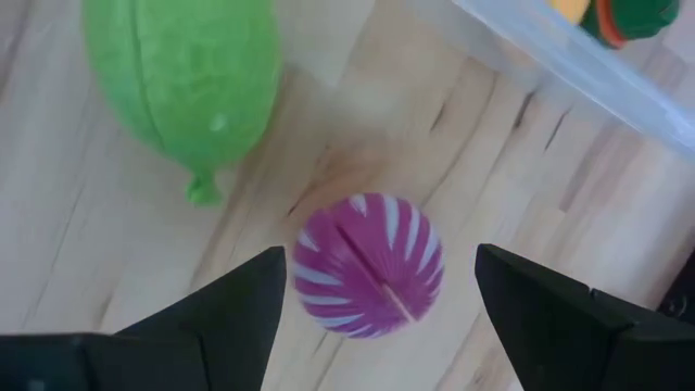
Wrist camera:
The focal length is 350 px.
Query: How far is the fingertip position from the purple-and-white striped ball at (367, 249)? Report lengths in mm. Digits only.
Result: 5
